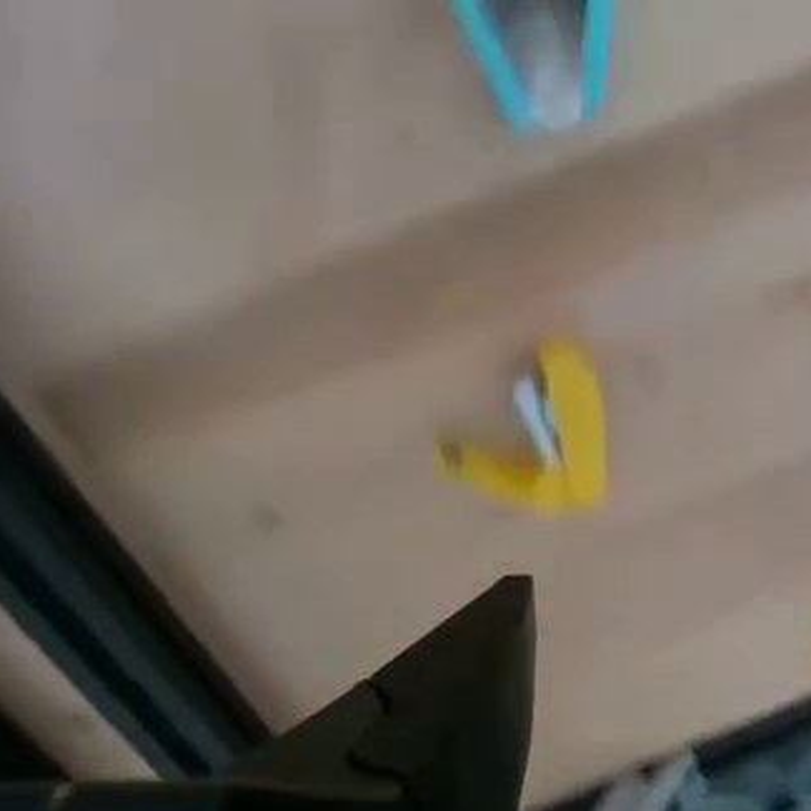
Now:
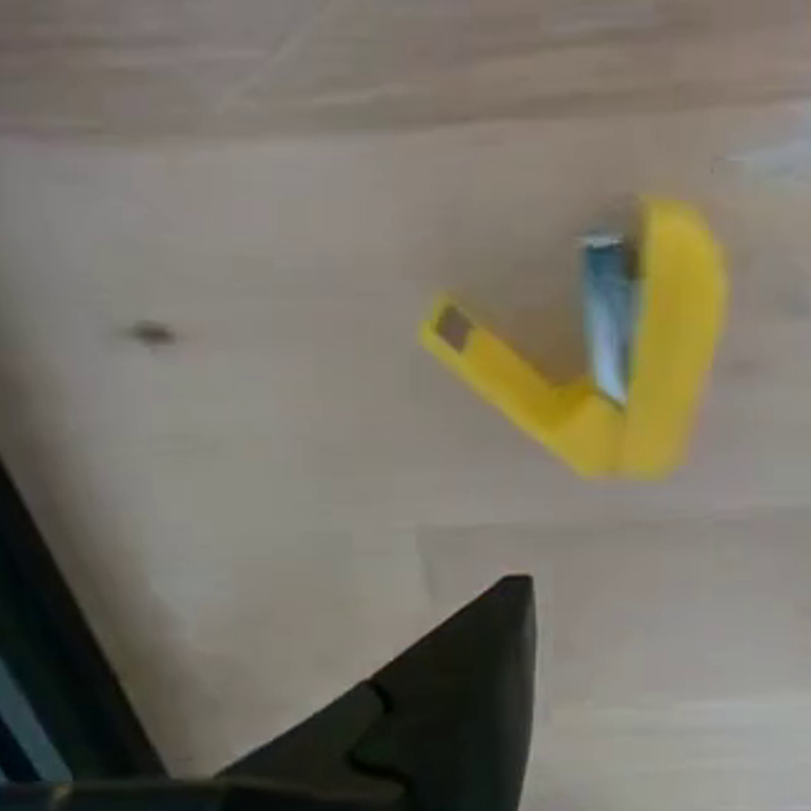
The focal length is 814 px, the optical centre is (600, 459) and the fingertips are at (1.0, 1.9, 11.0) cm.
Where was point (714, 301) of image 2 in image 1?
[594, 389]
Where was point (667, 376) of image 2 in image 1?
[582, 440]
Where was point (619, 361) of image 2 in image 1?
[552, 441]
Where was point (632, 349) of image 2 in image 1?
[557, 432]
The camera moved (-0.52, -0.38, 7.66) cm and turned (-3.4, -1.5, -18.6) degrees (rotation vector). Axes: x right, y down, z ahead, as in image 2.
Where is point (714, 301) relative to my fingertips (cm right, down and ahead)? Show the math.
Match in image 1: (594, 389)
Lens distortion: small
Corrected for the turn = (594, 389) rotated by (3.4, 1.5, 18.6) degrees = (646, 346)
Shift in x = 646 - 714 = -68 px
Pixels from centre = 646 - 600 = 46 px
Depth = (focal length × move right - pixels from centre × move ahead) / shift = (814 × (-0.52) - 46 × 7.66) / (-68) = (-423.28 - 352.36) / (-68) = -775.64 / (-68) = 11.4 cm
Right of the camera = (x - centre x) × depth / focal length = (714 - 600) × 11.4 / 814 = 1.6 cm
Down from the camera = (y - centre y) × depth / focal length = (301 - 459) × 11.4 / 814 = -2.2 cm
Offset = (right, down, depth) - fingertips = (1.6, -2.2, 11.4) - (1.0, 1.9, 11.0) = (0.6, -4.1, 0.4) cm
Between the fingers? no
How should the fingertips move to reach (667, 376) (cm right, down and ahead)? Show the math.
Match in image 1: (582, 440)
Lens distortion: small
Corrected for the turn = (582, 440) rotated by (3.4, 1.5, 18.6) degrees = (618, 391)
Shift in x = 618 - 667 = -49 px
Pixels from centre = 618 - 600 = 18 px
Depth = (focal length × move right - pixels from centre × move ahead) / shift = (814 × (-0.52) - 18 × 7.66) / (-49) = (-423.28 - 137.88) / (-49) = -561.16 / (-49) = 11.5 cm
Right of the camera = (x - centre x) × depth / focal length = (667 - 600) × 11.5 / 814 = 0.9 cm
Down from the camera = (y - centre y) × depth / focal length = (376 - 459) × 11.5 / 814 = -1.2 cm
Offset = (right, down, depth) - fingertips = (0.9, -1.2, 11.5) - (1.0, 1.9, 11.0) = (-0.1, -3.1, 0.5) cm
Between the fingers? no
